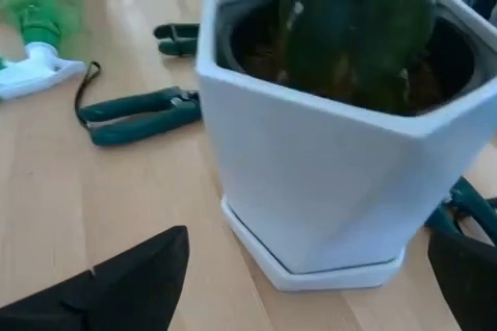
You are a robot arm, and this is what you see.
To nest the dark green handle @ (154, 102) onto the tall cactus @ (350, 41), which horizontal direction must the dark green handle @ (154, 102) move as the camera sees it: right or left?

right

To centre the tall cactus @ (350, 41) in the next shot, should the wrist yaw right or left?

right

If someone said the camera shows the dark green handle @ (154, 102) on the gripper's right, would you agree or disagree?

disagree

